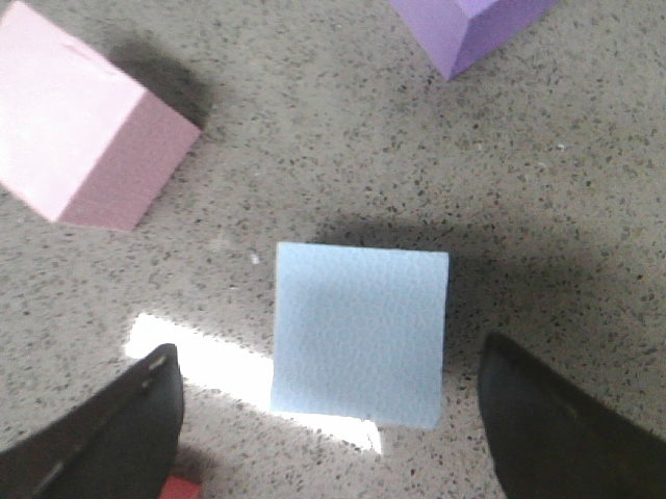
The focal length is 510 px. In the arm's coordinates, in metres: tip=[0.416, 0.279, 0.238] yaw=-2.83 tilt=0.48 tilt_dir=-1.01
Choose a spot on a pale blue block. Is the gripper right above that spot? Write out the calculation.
Pale blue block: at (359, 311)
Where the gripper would land: (362, 350)
Error right in the image ≈ -0.001 m
Error up in the image ≈ 0.013 m
Image right, in the arm's axes = (cos(yaw), sin(yaw)) = (cos(-2.83), sin(-2.83)) = (-0.952, -0.307)
Image up, in the arm's axes = (-sin(yaw), cos(yaw)) = (0.307, -0.952)
Move = error right * image right + error up * image up = -0.001 * (-0.952, -0.307) + 0.013 * (0.307, -0.952) = (0.005, -0.012) m
New position = tip + move = (0.416, 0.279) + (0.005, -0.012) = (0.421, 0.267) m
Distance to move = sqrt(0.005^2 + (-0.012)^2) = 0.013 m
Lined up (within 0.02 m)? 0.013 < 0.02, so yes
